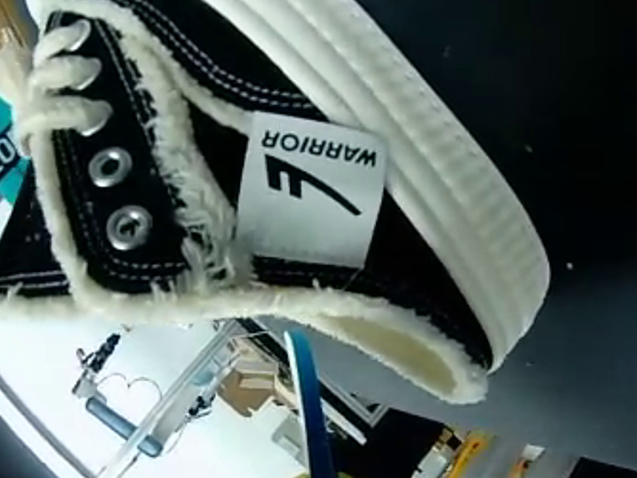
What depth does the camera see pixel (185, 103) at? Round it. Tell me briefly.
Pixel (185, 103) is at a depth of 4 in.

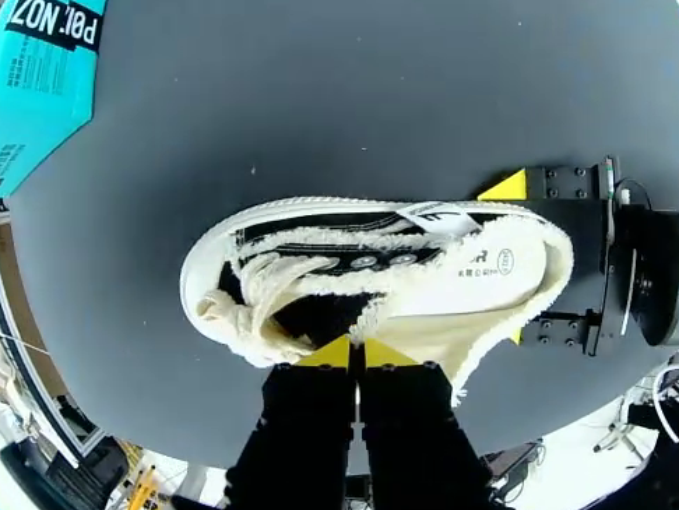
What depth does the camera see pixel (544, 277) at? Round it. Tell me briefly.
Pixel (544, 277) is at a depth of 6 in.

